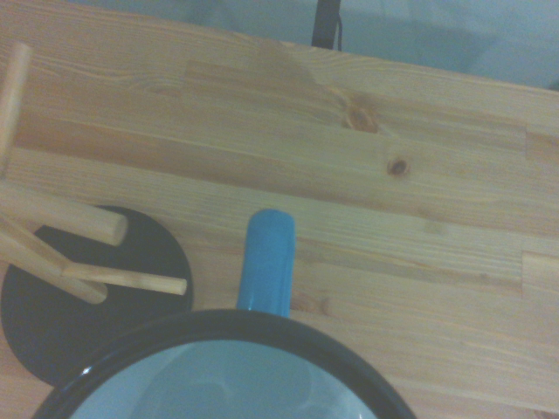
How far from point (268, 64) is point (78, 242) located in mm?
252

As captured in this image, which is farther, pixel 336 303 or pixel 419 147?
pixel 419 147

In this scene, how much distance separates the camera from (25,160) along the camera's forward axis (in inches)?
19.48

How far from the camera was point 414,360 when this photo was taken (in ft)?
1.504

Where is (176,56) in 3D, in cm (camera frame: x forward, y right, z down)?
(53.4, -10.3, -15.4)

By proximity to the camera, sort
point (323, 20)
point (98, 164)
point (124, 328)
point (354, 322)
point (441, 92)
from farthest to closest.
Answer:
1. point (323, 20)
2. point (441, 92)
3. point (98, 164)
4. point (354, 322)
5. point (124, 328)

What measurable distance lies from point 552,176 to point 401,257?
17.3 centimetres

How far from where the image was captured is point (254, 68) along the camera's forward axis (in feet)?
1.757

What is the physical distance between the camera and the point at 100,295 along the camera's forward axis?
0.422m

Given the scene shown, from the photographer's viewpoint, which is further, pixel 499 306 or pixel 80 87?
pixel 80 87

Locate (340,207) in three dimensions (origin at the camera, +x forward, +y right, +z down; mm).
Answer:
(498, 57, -2)

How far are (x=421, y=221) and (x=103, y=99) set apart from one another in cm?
32.6

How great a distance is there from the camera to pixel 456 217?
49.9 centimetres

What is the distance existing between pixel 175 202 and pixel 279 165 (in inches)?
4.12

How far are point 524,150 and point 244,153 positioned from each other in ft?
0.898

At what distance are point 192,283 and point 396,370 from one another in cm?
19.2

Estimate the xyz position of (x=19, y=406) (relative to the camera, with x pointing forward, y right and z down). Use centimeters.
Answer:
(42.6, -20.7, 15.8)

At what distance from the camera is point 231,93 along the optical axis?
0.526 m

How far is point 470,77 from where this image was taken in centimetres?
54.6

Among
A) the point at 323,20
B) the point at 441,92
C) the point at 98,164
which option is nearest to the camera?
the point at 98,164

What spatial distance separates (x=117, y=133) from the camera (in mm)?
507

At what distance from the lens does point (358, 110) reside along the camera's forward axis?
0.528m

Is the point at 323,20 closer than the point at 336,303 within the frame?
No
